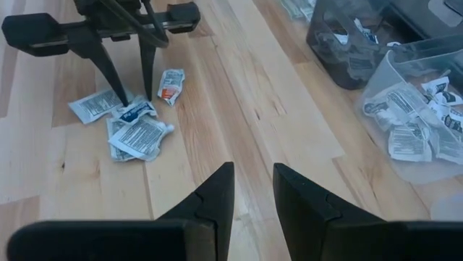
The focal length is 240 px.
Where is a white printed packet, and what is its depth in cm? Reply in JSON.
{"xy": [171, 88], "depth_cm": 28.8}
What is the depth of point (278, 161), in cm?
26.0
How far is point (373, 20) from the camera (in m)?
0.41
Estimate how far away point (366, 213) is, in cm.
6.2
